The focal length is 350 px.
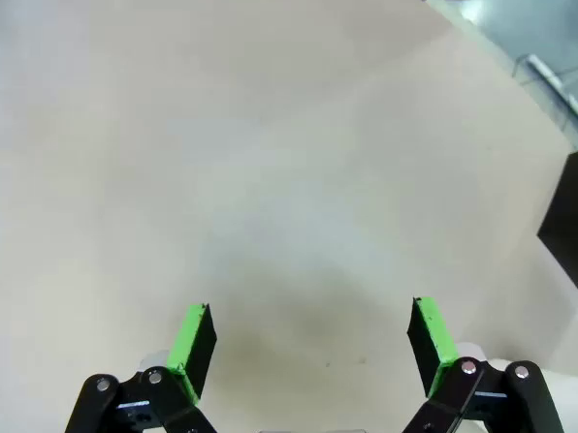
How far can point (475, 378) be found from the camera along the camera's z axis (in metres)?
0.08

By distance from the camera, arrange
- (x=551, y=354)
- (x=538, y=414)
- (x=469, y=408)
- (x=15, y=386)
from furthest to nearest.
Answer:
1. (x=551, y=354)
2. (x=15, y=386)
3. (x=469, y=408)
4. (x=538, y=414)

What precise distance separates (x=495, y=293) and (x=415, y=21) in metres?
0.26

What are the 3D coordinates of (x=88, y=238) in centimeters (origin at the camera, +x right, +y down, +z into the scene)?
(-14.9, 1.6, 23.4)

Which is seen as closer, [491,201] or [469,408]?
[469,408]

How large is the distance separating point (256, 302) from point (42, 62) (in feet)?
0.93

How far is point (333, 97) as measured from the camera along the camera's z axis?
0.869ft

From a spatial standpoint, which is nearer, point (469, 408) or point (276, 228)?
point (469, 408)

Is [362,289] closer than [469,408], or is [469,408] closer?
[469,408]

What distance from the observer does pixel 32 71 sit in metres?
0.24

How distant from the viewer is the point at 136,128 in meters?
0.25

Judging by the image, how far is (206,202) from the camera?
0.25m

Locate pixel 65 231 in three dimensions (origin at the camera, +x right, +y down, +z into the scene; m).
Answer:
(-0.170, 0.011, 0.232)

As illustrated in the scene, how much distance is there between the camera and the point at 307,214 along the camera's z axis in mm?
253

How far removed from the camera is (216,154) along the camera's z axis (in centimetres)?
25.1

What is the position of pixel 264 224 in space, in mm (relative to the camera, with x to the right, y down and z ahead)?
(-17, 5, 249)

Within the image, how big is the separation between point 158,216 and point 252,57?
143mm

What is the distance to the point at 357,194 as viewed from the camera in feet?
0.85

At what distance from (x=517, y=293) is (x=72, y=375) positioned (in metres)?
0.38

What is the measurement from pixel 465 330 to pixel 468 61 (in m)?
0.25

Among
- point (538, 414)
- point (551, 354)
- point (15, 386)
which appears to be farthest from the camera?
point (551, 354)

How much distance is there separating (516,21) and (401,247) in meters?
1.88

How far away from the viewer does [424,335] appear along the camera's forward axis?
11.2cm
